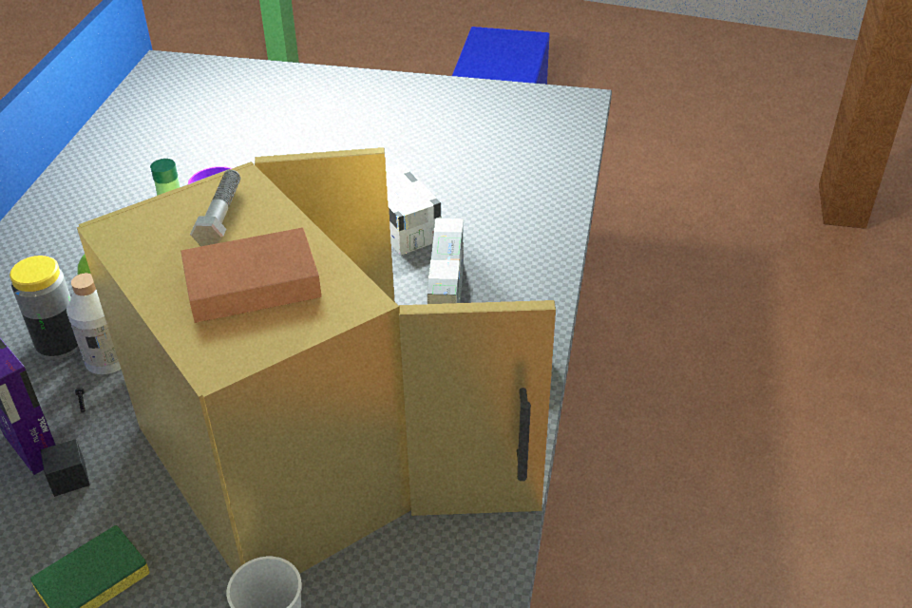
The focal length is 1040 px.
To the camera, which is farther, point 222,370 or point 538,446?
point 538,446

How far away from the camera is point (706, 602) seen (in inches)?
74.28

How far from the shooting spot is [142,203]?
1.15 m

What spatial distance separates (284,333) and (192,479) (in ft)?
0.85

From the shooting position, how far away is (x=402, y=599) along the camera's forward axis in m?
1.14

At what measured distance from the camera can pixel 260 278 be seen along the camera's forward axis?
1006mm

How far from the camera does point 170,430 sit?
1136 mm

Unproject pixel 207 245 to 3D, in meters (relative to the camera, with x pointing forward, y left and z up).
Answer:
(1.047, 0.251, 0.059)

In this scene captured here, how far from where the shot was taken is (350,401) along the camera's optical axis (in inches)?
41.42

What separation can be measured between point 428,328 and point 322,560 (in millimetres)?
332

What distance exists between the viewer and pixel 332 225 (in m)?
1.28

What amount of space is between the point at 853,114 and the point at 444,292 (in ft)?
5.09

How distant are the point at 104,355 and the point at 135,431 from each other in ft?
0.41

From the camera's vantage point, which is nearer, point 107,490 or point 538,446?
point 538,446

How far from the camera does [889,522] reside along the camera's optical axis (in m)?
2.02

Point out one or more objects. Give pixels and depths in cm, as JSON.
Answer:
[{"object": "bolt", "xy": [217, 212], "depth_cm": 109.8}]

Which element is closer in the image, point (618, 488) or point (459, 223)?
point (459, 223)

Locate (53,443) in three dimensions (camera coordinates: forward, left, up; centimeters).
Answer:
(127.0, 49.3, -17.1)
